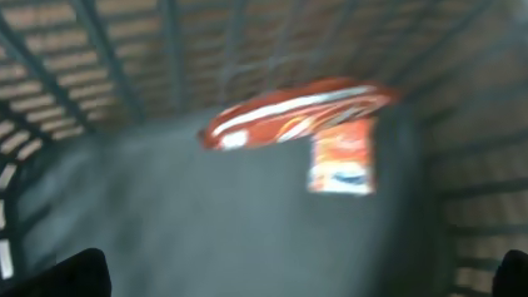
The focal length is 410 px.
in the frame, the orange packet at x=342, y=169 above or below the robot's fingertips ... Above.
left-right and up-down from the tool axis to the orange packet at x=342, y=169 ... Right 4 cm, down 11 cm.
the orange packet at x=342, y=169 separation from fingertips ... 26 cm.
